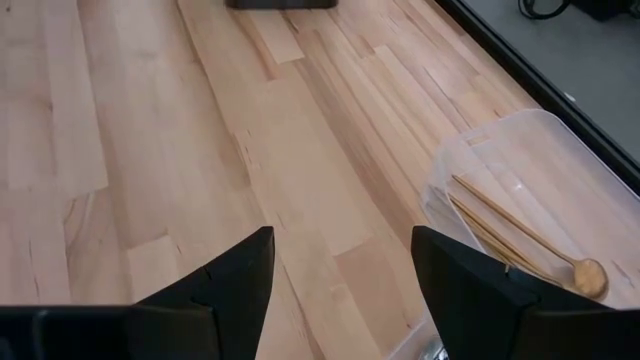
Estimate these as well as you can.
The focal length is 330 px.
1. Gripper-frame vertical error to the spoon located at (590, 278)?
13.6cm down.
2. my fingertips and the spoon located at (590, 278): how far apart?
Approximately 32.2cm.
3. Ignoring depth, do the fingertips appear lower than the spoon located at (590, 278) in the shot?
No.
